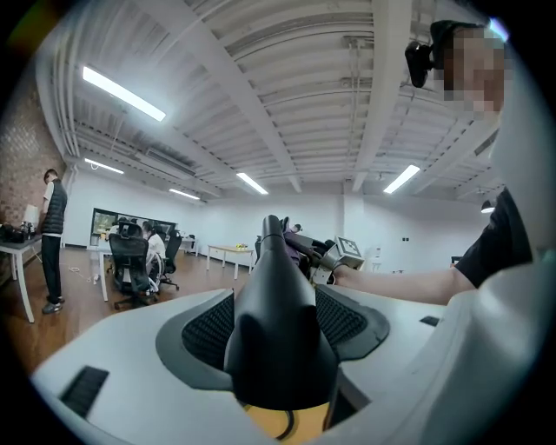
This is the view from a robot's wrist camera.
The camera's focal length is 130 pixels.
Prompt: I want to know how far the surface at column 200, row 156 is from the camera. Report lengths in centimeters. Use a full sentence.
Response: Relative to the camera, the surface at column 200, row 156 sits at a depth of 240.7 centimeters.

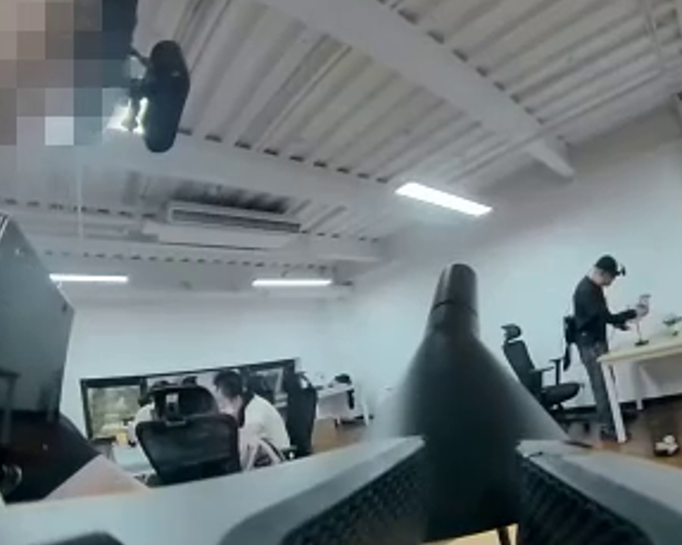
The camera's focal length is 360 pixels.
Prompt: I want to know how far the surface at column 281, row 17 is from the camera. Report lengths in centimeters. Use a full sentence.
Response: Relative to the camera, the surface at column 281, row 17 sits at a depth of 180.6 centimeters.

